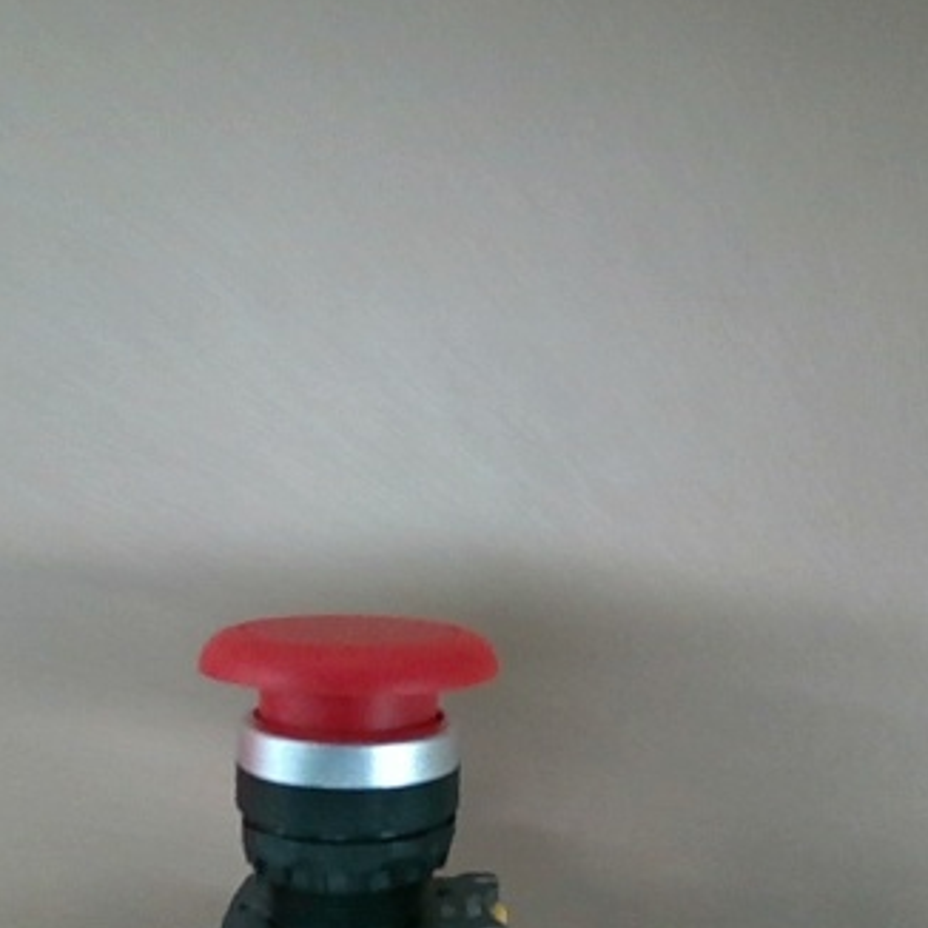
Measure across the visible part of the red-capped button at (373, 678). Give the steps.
Actual span ≈ 3.6 cm
Opposite edges: (214, 678), (488, 678)
Span in the image = 488 − 214 = 274 px
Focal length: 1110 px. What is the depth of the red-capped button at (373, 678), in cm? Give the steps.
Depth = focal length × actual span / span in the image = 1110 × 3.6 / 274 = 14.6 cm
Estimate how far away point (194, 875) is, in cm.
22.3
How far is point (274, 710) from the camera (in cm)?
14.2
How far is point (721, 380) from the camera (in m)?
0.215
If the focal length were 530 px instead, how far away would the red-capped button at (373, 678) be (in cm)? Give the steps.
Depth = focal length × actual span / span in the image = 530 × 3.6 / 274 = 7.0 cm
